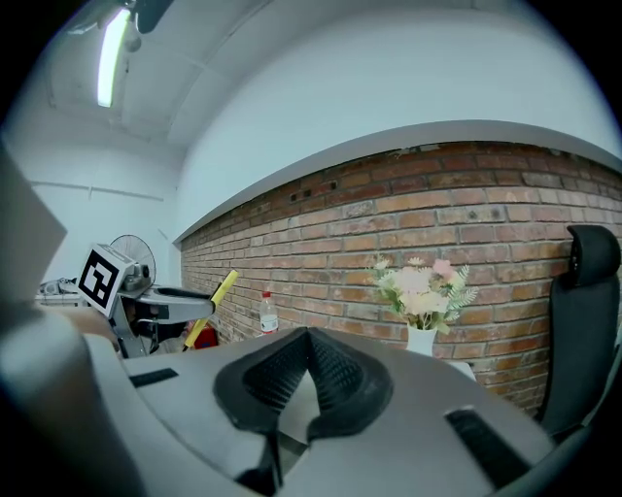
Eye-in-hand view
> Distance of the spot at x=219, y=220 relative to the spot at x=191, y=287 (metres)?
1.011
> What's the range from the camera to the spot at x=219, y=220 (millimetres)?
1026
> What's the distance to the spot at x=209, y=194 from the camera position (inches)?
33.5
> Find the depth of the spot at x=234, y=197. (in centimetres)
67.8
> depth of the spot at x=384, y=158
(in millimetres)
424
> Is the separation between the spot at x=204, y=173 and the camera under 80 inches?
yes
